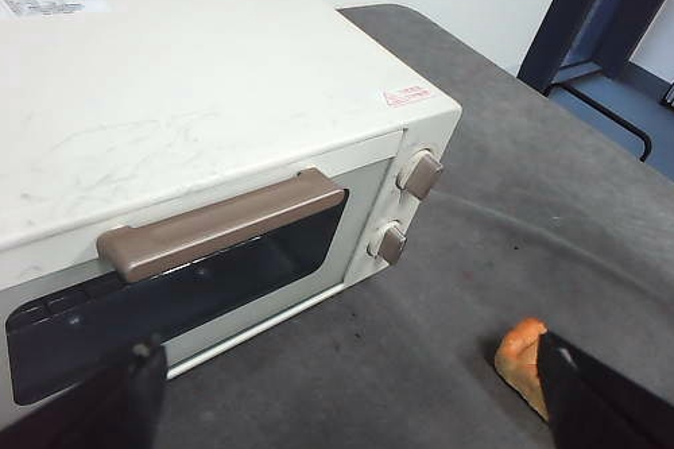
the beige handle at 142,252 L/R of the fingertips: left
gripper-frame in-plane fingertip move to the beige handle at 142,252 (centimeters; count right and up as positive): -9.7, -4.6
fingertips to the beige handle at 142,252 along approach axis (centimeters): 14.9
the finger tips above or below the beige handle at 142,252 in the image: below
